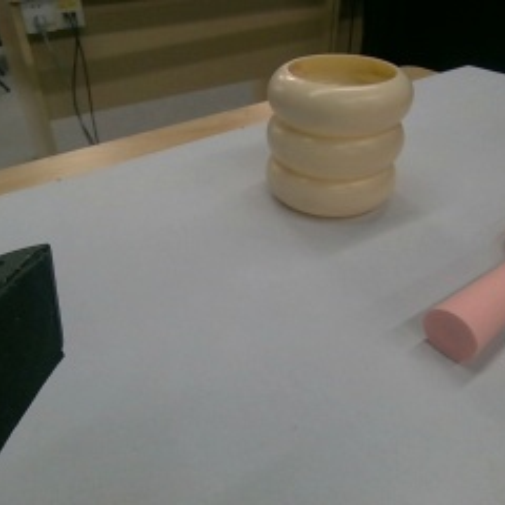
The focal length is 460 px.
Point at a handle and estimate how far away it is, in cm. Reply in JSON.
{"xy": [470, 318], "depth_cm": 22.6}
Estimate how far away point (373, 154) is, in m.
0.32
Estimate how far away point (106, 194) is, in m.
0.39
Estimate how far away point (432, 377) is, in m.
0.23
